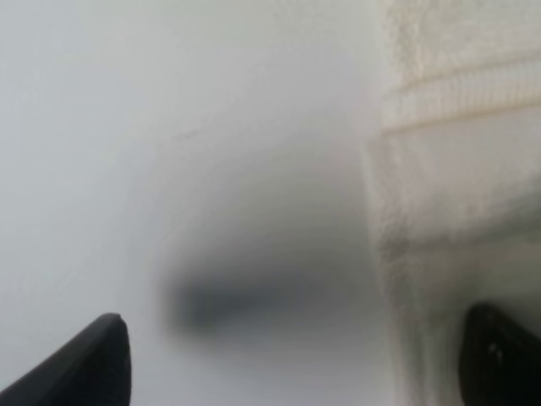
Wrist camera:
point (x=314, y=164) depth: 11.4cm
real distance point (x=262, y=284) to point (x=314, y=164): 3.4cm
depth reading for point (x=262, y=284): 12.8cm
point (x=128, y=193) depth value: 12.2cm
measured depth of point (x=355, y=78): 10.6cm
est. distance point (x=329, y=277) to point (x=355, y=78): 4.8cm
viewer distance to point (x=329, y=277): 12.5cm
